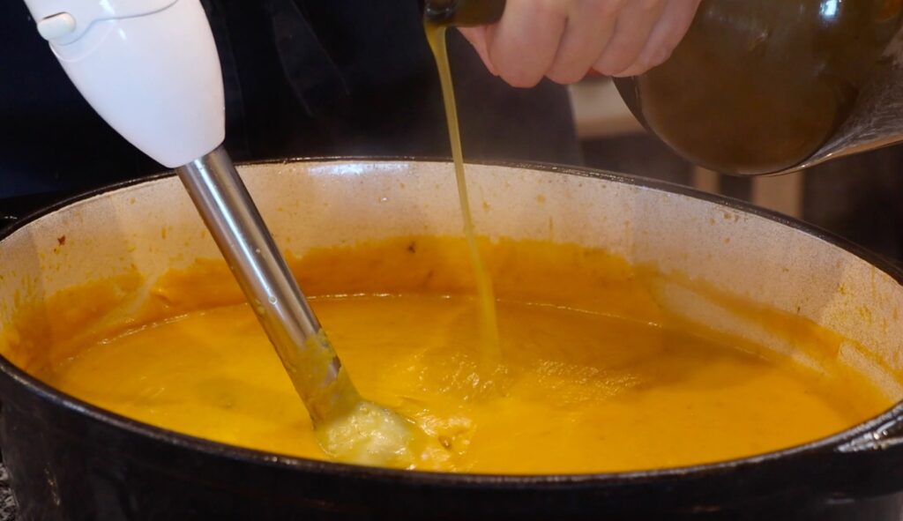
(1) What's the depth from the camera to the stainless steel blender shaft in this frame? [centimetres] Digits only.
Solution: 66.0
